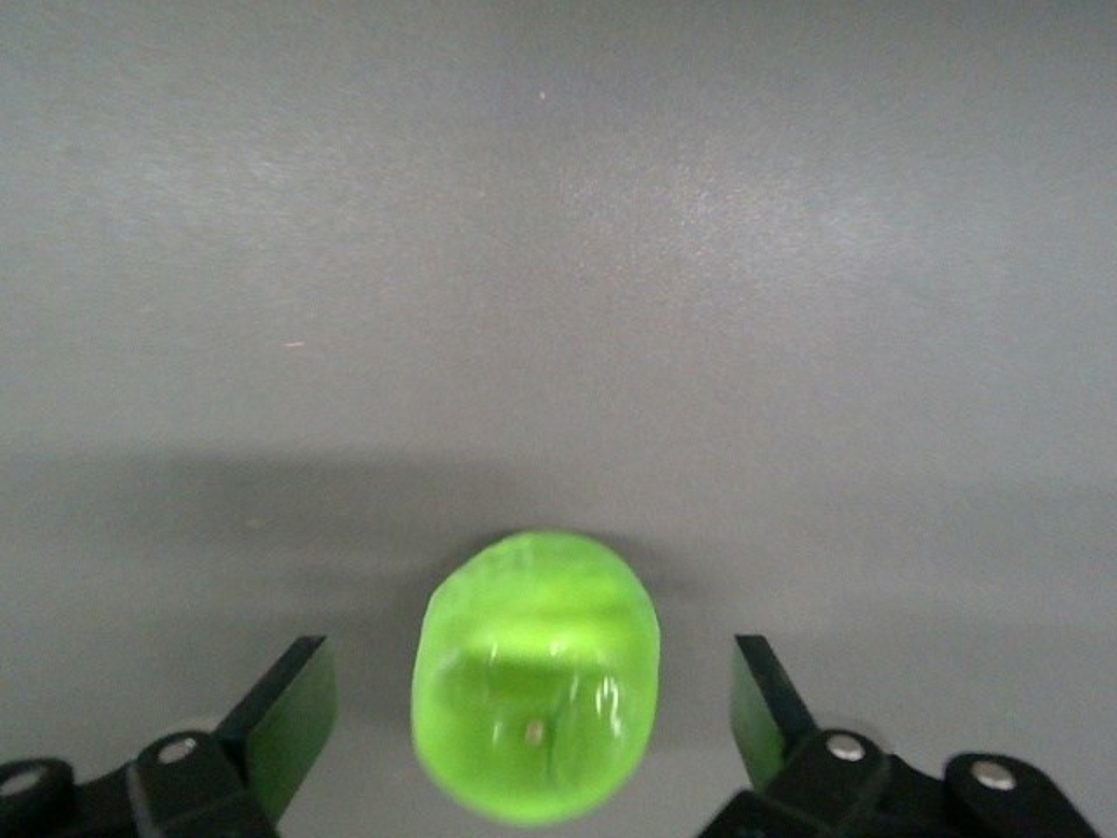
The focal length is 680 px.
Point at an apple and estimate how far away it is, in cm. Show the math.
Position in the image: (538, 674)
Edges: (412, 679), (658, 679)
Size in pixels = 658 − 412 = 246 px
Actual size ≈ 6.4 cm
Distance = focal length × actual size / size in pixels = 680 × 6.4 / 246 = 17.7 cm
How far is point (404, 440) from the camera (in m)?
0.222
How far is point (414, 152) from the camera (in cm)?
21.2
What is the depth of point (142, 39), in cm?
20.6
